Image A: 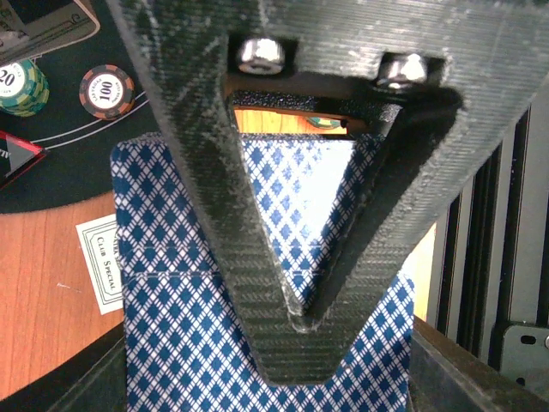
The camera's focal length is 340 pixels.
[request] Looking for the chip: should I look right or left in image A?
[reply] Left
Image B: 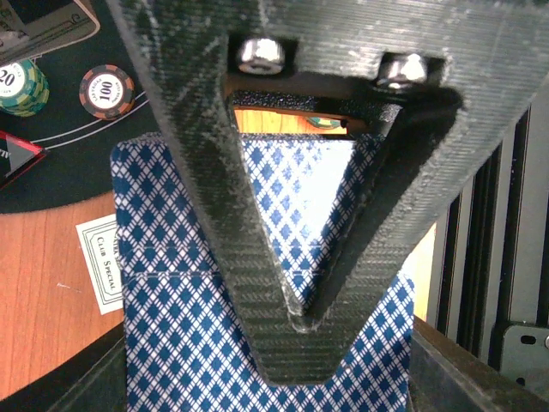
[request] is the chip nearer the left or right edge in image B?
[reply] Left
